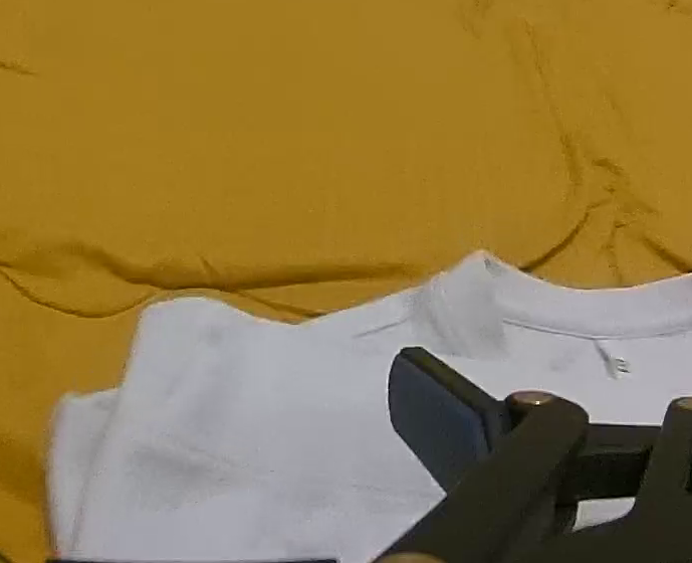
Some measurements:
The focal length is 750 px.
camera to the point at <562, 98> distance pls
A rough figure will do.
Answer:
From the lens, the point at <562, 98> is about 47 cm away.
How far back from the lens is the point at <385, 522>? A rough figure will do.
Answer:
Relative to the camera, the point at <385, 522> sits at a depth of 24 cm.
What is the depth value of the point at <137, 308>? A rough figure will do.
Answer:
The distance between the lens and the point at <137, 308> is 28 cm.
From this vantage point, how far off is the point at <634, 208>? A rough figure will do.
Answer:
The point at <634, 208> appears at a camera distance of 42 cm.
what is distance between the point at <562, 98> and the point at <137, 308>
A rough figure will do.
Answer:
A string stretched from the point at <562, 98> to the point at <137, 308> would measure 32 cm.
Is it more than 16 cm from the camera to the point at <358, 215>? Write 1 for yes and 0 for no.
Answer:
1
